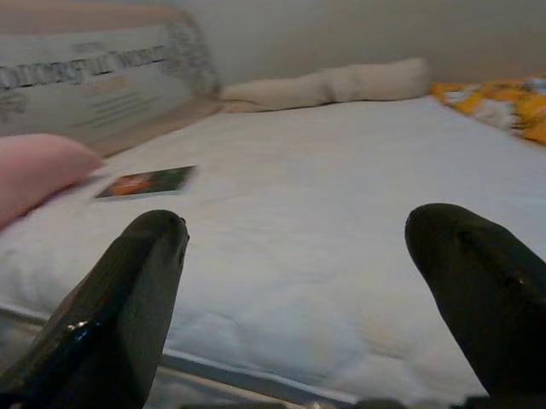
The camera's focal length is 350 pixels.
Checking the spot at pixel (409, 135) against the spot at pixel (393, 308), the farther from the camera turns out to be the spot at pixel (409, 135).
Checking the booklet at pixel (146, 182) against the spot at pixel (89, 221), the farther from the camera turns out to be the booklet at pixel (146, 182).
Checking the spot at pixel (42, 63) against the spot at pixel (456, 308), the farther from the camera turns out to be the spot at pixel (42, 63).
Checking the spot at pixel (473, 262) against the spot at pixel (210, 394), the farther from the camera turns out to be the spot at pixel (210, 394).
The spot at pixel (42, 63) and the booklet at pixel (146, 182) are 0.55 m apart.
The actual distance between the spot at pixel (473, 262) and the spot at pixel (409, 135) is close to 0.84 m.
